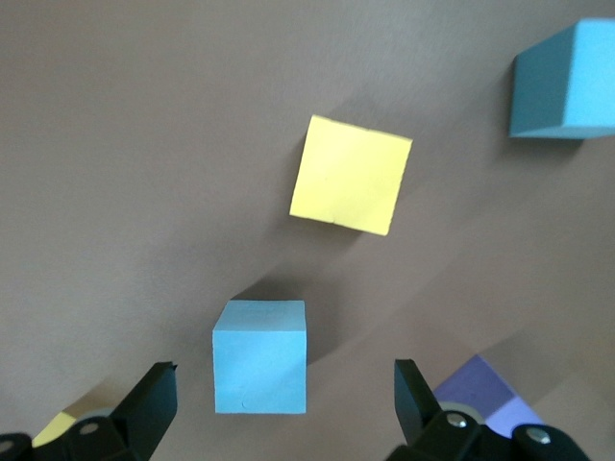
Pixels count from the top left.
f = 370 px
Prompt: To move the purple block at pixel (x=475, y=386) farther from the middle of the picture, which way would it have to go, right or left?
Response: right

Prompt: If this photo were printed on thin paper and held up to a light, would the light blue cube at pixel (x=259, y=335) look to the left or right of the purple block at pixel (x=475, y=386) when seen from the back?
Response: right

